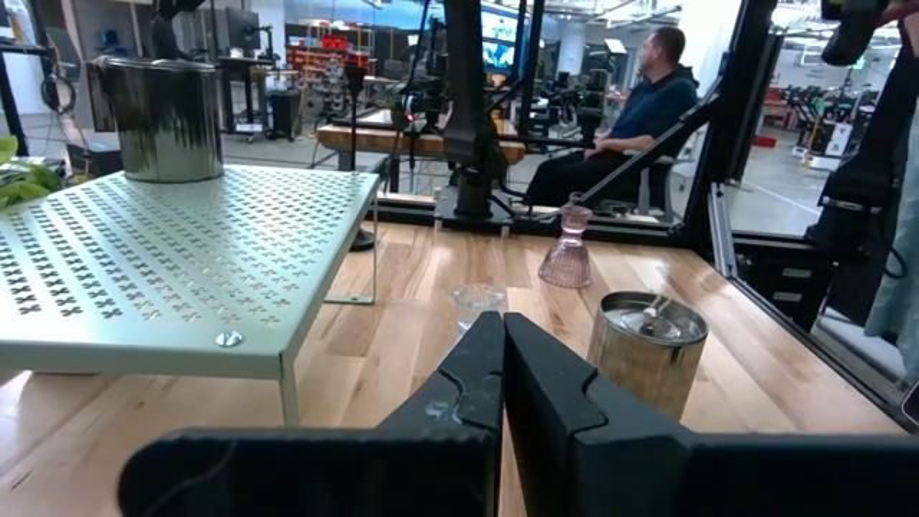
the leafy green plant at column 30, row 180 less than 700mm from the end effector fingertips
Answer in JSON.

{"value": true}

